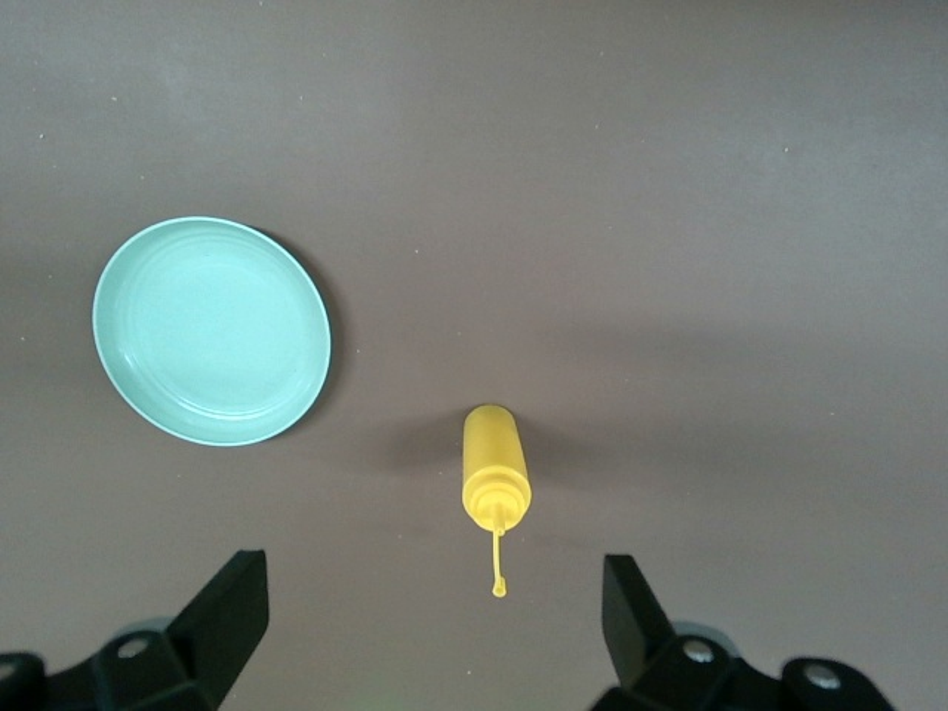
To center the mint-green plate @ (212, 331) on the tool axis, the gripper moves 21.8 cm to the left and 4.4 cm up.
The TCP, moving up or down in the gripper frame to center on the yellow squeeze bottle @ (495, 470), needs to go 4.3 cm down.
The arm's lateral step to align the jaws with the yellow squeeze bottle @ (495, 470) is 2.5 cm to the right.
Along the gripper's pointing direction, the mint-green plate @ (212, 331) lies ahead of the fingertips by 34.5 cm.
